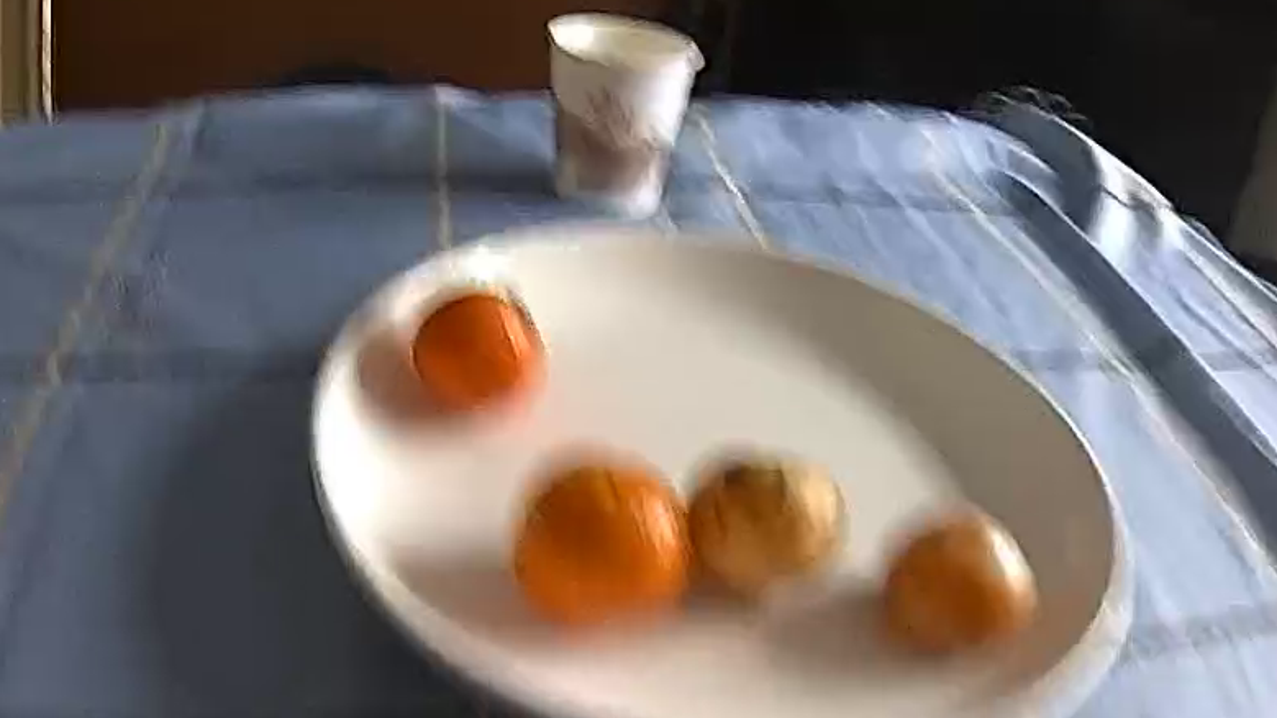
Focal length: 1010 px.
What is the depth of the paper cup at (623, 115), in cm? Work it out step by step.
Physical size ≈ 6.2 cm
Endpoints: (552, 101), (679, 127)
Size in pixels = √((679 − 552)² + (127 − 101)²) = 130 px
Distance = focal length × physical size / size in pixels = 1010 × 6.2 / 130 = 48.2 cm
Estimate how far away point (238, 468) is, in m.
0.31
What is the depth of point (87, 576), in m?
0.27
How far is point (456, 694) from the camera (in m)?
0.26
